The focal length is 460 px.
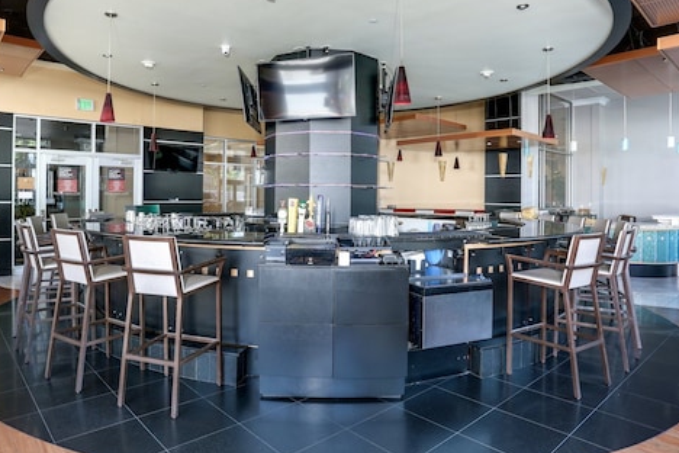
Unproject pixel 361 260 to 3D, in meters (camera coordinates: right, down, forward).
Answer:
(0.16, 0.25, 3.49)

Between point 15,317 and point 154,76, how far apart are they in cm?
392

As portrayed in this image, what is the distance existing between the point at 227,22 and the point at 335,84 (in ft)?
4.95

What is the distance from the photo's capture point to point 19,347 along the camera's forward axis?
4.18 meters

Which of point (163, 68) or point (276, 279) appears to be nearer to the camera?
point (276, 279)

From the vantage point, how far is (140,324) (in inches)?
158

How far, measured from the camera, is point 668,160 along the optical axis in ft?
43.6

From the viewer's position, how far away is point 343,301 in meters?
3.29

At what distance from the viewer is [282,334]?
3294 millimetres

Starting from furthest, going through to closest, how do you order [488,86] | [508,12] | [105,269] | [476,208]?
[476,208]
[488,86]
[508,12]
[105,269]

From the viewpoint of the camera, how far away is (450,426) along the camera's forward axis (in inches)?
122

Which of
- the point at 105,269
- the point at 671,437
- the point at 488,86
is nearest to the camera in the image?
the point at 671,437

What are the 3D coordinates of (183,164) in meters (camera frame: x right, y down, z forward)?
(-3.46, -1.37, 9.87)

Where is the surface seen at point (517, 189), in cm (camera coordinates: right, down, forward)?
(426, -92, 1141)

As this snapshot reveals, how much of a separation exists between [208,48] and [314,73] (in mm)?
1396

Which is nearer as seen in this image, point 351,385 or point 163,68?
point 351,385

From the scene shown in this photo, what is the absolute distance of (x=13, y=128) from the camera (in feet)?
24.6

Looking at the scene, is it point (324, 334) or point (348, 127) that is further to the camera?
point (348, 127)

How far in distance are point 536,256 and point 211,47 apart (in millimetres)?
4432

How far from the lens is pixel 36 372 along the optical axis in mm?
3703

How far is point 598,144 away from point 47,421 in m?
15.1

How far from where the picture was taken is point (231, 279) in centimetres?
379

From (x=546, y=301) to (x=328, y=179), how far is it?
116 inches
